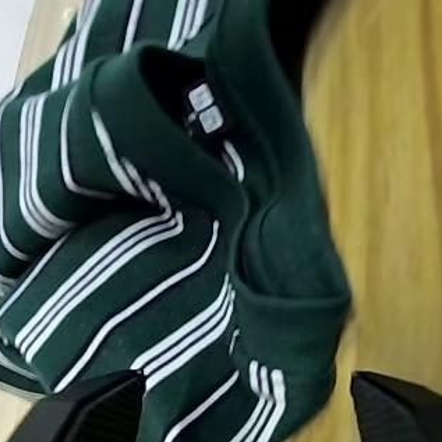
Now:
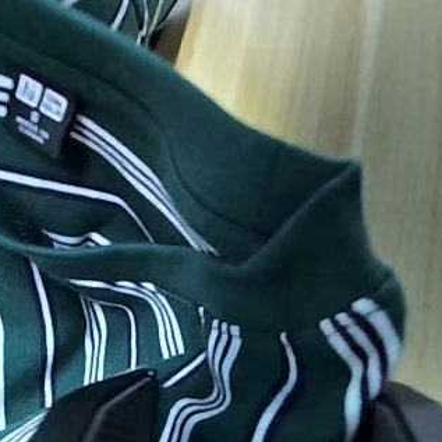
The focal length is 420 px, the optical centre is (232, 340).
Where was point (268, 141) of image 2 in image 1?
moved
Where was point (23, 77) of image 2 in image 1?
moved
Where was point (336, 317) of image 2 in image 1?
moved
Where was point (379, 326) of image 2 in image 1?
moved
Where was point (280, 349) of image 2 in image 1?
moved
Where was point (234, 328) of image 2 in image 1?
moved
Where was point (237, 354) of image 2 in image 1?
moved
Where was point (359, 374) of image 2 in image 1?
moved
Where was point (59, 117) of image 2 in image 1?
moved
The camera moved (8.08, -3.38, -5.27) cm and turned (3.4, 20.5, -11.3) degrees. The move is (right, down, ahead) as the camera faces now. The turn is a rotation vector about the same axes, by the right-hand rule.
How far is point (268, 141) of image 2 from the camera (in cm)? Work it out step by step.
Same point in image 1: it moved, so can't triangulate
Depth by eye ≈ 7.3 cm
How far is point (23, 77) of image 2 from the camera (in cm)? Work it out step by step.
Same point in image 1: it moved, so can't triangulate
Depth by eye ≈ 9.5 cm
